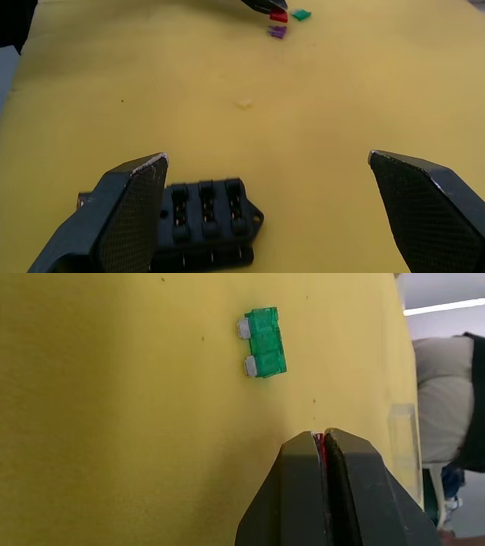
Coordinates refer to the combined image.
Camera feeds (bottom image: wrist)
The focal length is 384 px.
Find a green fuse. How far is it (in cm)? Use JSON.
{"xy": [263, 342], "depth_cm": 11.9}
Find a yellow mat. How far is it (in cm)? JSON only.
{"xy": [118, 423], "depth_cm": 7.4}
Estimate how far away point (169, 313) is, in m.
0.093
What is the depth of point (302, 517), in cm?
6.3
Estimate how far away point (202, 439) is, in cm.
9.6
